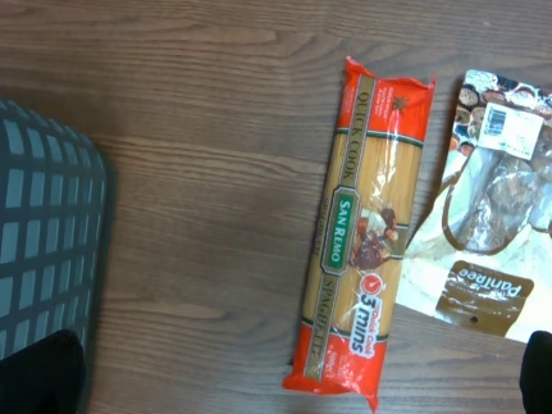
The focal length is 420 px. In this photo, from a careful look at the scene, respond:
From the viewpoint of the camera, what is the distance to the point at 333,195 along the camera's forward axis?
380mm

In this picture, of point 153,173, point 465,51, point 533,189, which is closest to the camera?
point 533,189

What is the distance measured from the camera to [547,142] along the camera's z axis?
34.7 cm

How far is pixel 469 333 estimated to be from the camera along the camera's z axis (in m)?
0.390

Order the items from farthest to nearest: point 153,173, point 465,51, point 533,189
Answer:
point 153,173 → point 465,51 → point 533,189

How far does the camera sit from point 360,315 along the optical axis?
36.6cm

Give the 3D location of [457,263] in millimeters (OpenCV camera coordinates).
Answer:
(164, 51, 367)

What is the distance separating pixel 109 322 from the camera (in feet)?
1.460

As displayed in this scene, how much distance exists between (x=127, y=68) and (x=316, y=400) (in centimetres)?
38.9

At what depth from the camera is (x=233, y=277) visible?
423 millimetres

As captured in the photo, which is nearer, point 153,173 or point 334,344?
point 334,344

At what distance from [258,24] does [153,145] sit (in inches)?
6.35

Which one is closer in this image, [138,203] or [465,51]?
[465,51]

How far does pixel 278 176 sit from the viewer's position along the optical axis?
41.4 cm

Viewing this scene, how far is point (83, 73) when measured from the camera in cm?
44.4

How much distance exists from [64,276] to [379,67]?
336 millimetres

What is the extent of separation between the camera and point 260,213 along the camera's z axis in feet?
1.371

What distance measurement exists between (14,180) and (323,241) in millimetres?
242

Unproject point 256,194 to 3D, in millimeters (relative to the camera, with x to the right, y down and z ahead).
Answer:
(-19, -13, 418)

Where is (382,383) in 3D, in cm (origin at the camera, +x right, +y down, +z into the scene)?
(10.5, 17.4, 40.3)

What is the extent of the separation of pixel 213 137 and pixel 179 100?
5.2 centimetres

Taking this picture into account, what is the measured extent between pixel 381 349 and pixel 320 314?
0.205 feet

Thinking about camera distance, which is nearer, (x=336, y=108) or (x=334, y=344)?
(x=334, y=344)
